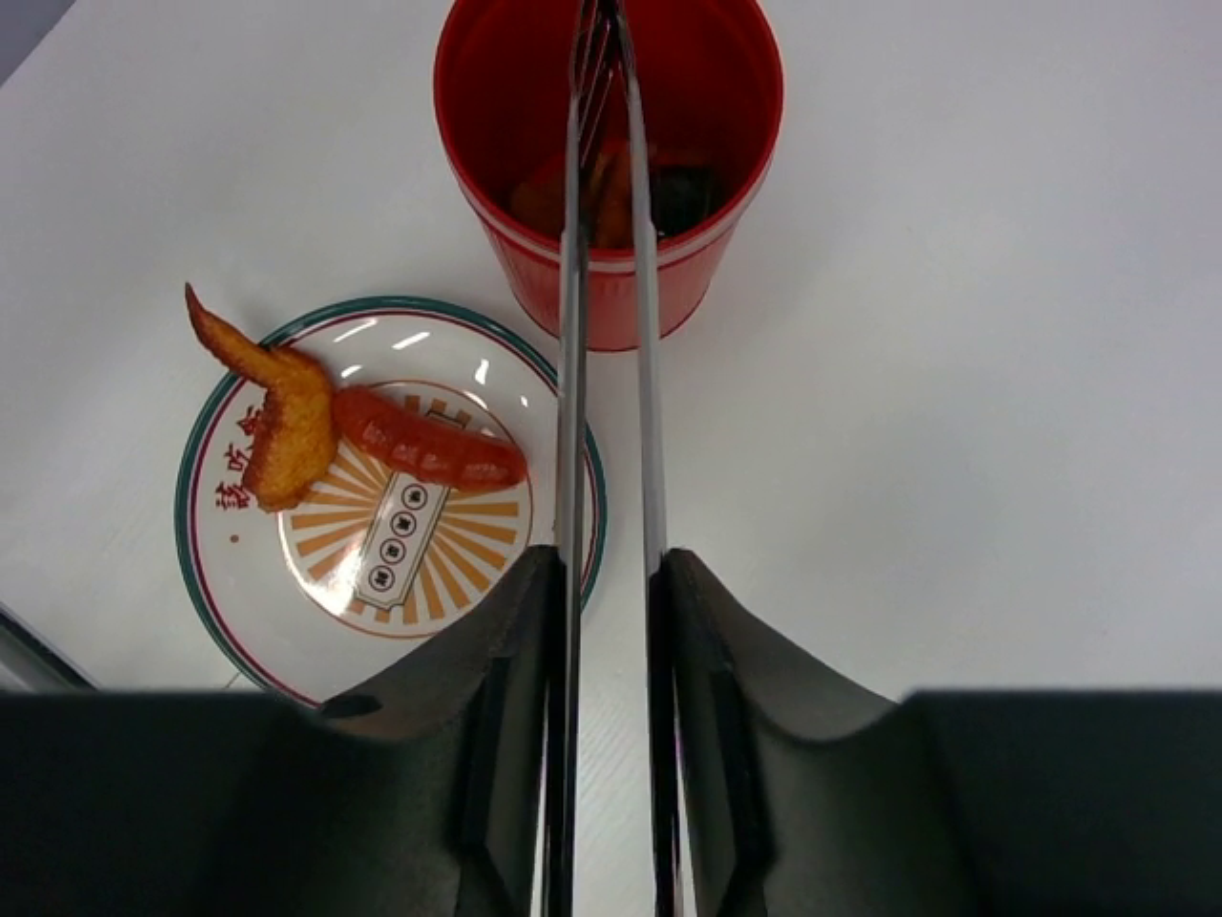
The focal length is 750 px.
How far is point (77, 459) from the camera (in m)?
0.365
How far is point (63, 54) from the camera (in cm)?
37.4
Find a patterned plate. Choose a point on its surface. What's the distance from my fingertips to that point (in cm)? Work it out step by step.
Where the fingertips would meet: at (609, 564), depth ≈ 14.9 cm
Patterned plate: at (316, 593), depth ≈ 35.8 cm
Forward = object depth - fingertip depth = 35.8 - 14.9 = 20.9 cm
Right of the fingertips ≈ -14.4 cm
Down from the fingertips ≈ 4.1 cm
Straight-line distance = √(forward² + right² + down²) = √(20.9² + (-14.4)² + 4.1²) = 25.7 cm
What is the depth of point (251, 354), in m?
0.335
